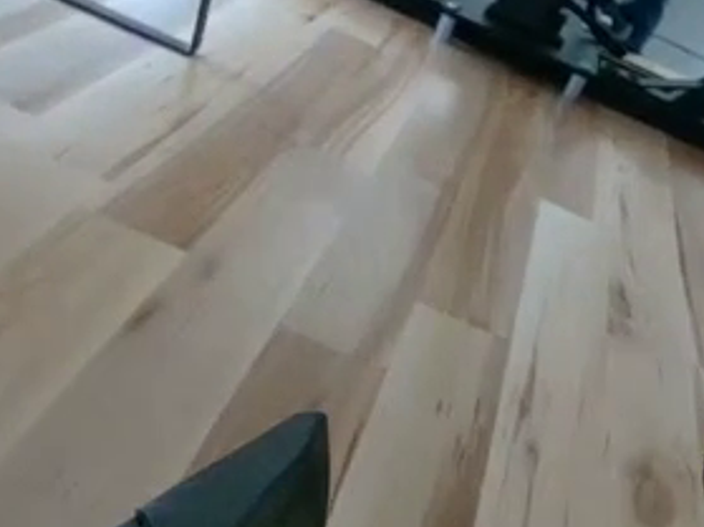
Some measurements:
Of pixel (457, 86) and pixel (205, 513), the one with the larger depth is pixel (457, 86).
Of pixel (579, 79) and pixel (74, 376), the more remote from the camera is pixel (579, 79).
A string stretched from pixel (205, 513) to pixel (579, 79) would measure 577mm.
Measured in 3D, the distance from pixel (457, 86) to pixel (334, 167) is 176mm.
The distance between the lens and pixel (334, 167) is 414mm.
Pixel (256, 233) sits 348mm from the camera.
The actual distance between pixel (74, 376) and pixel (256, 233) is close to 110mm.
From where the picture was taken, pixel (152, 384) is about 266mm away.
